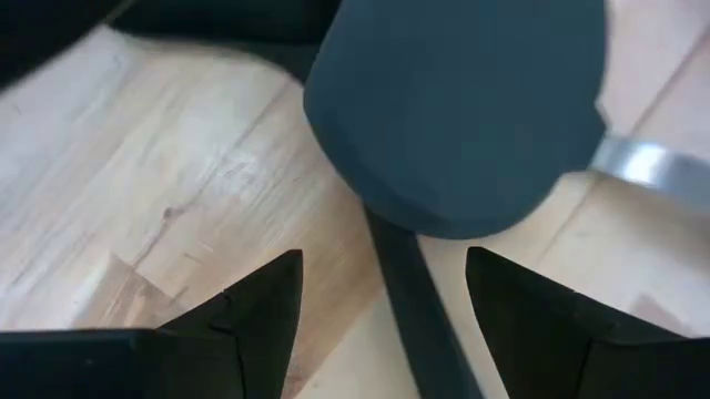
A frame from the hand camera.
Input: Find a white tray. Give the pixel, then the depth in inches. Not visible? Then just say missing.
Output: missing
Input: camera distance: the spot at (685, 153) less than the spot at (134, 205)?
Output: no
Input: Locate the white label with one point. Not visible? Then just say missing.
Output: missing
Input: Find the spatula blade and give the pixel. Not visible? Then just say missing.
Output: (455, 111)
